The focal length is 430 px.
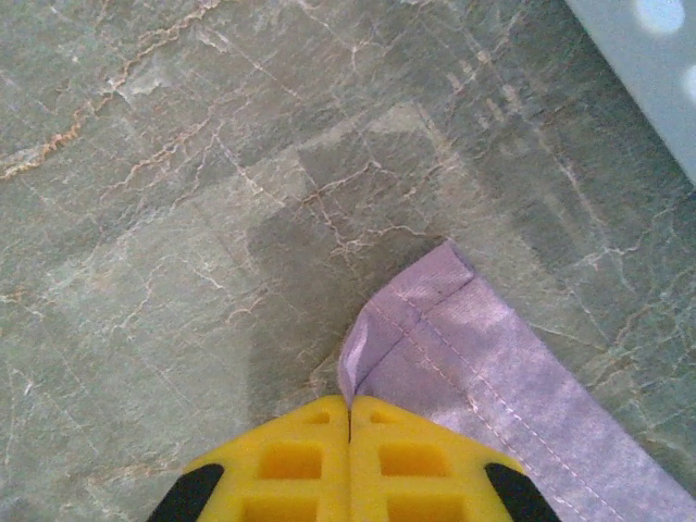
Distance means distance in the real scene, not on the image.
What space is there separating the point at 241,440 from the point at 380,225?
0.051 metres

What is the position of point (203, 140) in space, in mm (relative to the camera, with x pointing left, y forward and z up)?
(32, 92, 25)

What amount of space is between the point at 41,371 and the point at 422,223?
98 millimetres

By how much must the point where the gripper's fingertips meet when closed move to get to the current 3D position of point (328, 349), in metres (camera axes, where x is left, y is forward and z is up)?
(0.006, 0.006, 0.014)

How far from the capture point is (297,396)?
10.1 cm

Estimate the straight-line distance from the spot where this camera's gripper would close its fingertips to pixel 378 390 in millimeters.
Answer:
8

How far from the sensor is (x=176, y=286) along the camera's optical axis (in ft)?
0.320

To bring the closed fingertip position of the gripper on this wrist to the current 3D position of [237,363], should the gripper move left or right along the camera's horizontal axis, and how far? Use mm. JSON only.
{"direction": "left", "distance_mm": 28}

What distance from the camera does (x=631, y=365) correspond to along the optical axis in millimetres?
98

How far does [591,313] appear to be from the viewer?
0.315 feet

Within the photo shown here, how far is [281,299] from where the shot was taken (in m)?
0.097

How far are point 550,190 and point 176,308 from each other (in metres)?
0.088

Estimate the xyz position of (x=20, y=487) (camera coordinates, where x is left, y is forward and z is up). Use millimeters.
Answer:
(85, 108, -59)

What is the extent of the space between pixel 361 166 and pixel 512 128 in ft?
0.108

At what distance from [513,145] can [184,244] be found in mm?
75

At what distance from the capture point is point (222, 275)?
0.318ft

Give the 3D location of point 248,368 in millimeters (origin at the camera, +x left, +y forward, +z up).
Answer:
(25, 101, -26)

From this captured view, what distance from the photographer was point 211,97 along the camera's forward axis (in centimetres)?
9.0

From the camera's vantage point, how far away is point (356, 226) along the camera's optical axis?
0.309ft

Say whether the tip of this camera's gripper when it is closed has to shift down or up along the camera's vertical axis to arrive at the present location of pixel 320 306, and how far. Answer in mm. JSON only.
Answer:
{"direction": "up", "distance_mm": 24}

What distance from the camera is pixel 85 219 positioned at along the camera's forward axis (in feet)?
0.313

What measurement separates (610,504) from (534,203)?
0.074 meters
